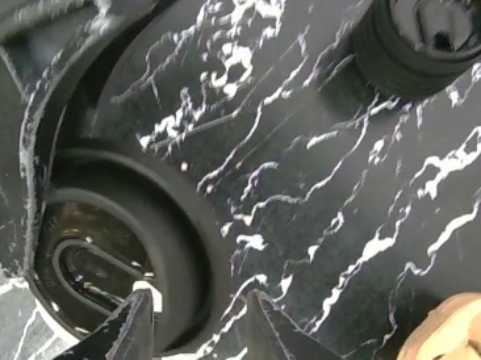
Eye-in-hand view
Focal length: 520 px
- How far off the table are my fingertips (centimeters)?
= 26.0
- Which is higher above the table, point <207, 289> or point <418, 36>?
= point <207, 289>
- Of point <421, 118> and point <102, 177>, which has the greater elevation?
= point <102, 177>
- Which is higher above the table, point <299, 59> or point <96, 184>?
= point <96, 184>
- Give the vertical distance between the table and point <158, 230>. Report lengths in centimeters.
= 24.6
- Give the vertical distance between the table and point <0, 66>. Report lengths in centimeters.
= 27.5
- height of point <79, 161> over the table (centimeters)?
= 23.3
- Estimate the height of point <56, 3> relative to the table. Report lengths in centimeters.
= 29.7
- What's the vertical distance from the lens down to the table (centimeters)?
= 41.0
